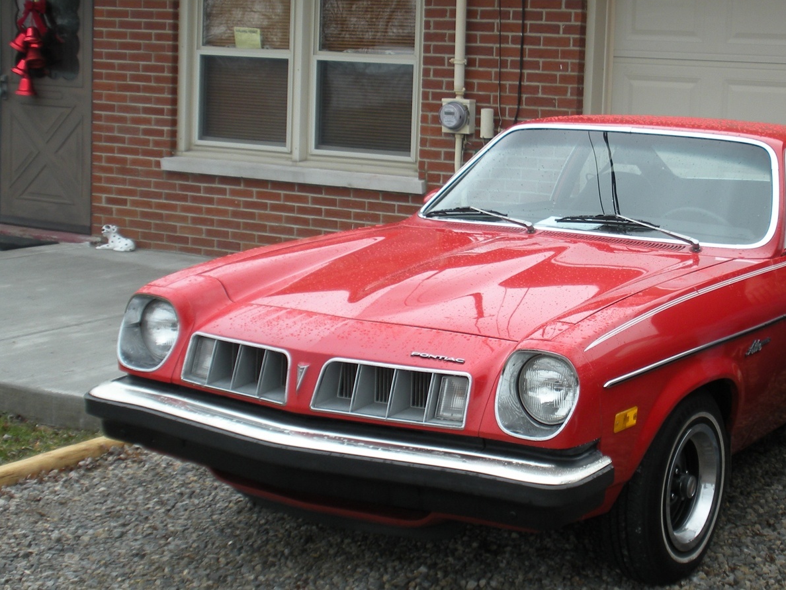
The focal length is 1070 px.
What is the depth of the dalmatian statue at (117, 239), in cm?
889.8
